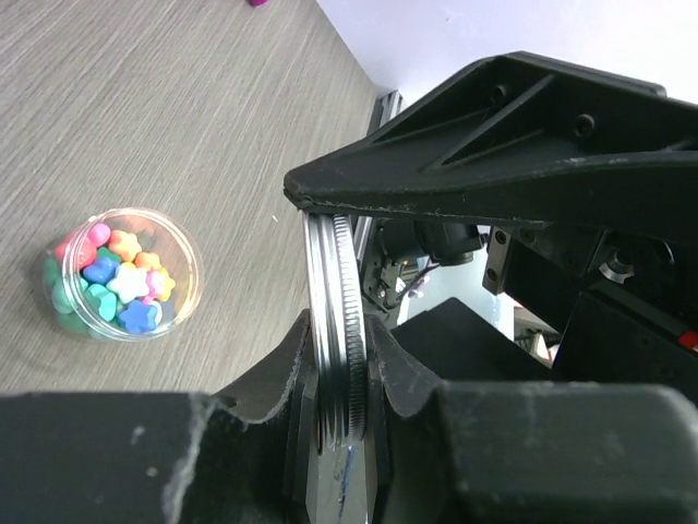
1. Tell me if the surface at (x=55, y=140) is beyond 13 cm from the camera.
Yes.
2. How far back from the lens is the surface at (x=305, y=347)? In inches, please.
4.1 in.
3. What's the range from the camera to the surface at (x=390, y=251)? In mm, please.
582 mm.
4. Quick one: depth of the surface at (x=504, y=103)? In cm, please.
13.3 cm.
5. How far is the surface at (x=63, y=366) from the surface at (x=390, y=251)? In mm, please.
402 mm.
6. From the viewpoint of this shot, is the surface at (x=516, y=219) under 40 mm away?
No.
